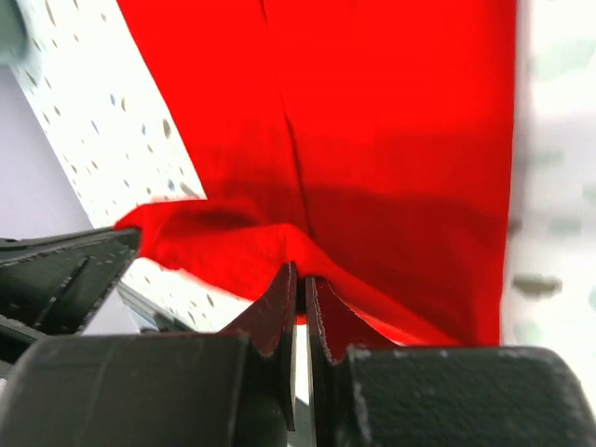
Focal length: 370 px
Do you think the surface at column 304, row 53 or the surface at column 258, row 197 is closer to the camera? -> the surface at column 304, row 53
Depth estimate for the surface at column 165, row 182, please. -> 37 centimeters
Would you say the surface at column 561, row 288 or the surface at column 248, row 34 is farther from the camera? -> the surface at column 248, row 34
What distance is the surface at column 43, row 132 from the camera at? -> 61 centimeters
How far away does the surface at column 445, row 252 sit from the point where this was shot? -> 17 centimeters
